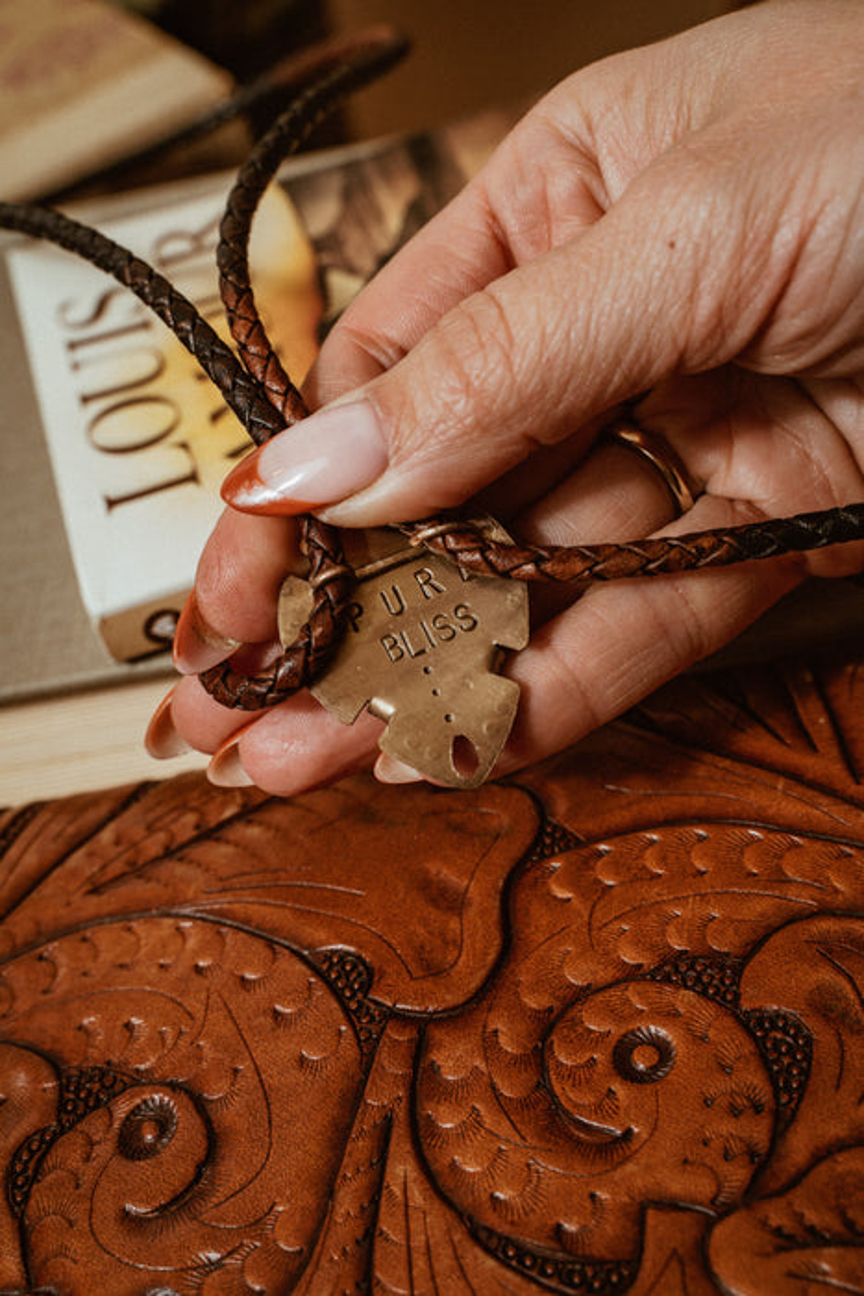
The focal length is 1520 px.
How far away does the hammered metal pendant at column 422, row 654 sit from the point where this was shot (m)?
0.197m
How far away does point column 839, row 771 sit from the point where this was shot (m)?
0.200m
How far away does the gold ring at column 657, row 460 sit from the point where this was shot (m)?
0.222m
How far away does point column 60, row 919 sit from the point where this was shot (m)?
0.204m
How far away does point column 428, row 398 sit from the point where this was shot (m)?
0.186m
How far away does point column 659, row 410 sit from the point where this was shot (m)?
0.228m
